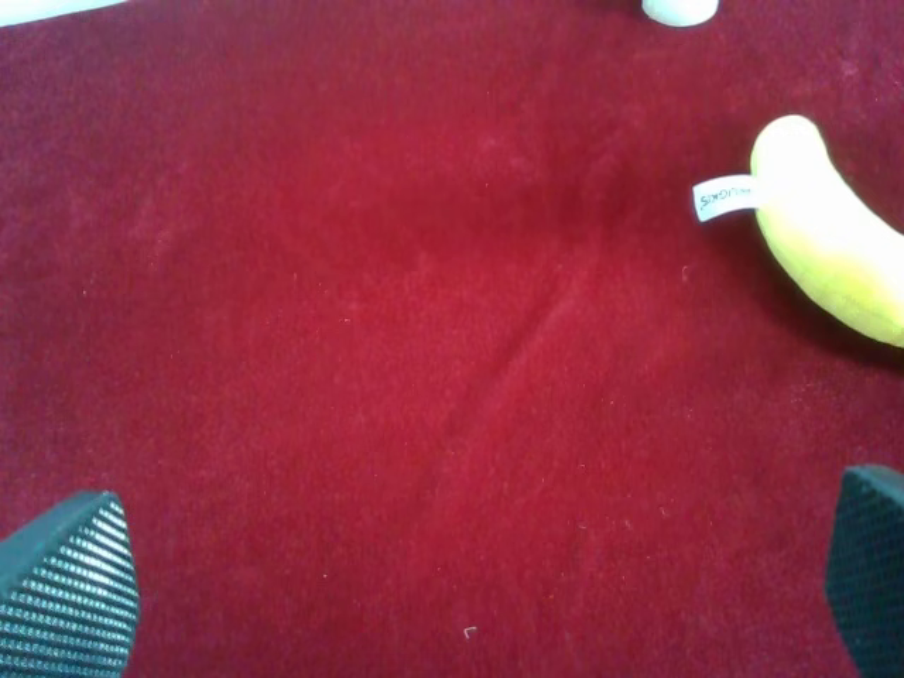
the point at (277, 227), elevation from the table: 0 mm.
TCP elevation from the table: 246 mm.
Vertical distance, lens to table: 361 mm.
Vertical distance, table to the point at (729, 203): 21 mm.
